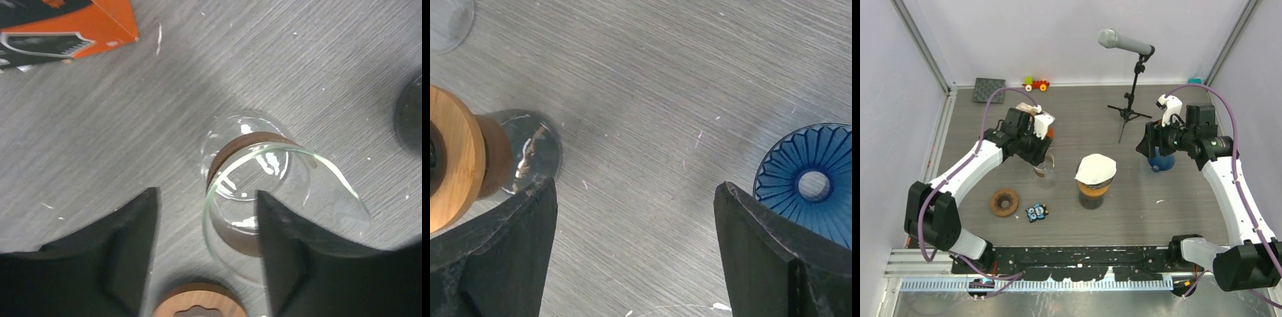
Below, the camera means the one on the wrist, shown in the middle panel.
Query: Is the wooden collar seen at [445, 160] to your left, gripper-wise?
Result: Yep
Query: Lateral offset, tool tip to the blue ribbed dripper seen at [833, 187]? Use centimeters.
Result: right by 15.6
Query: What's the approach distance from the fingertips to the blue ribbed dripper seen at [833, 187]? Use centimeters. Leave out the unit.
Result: 9.3
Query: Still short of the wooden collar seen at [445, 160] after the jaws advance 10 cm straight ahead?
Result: Nope
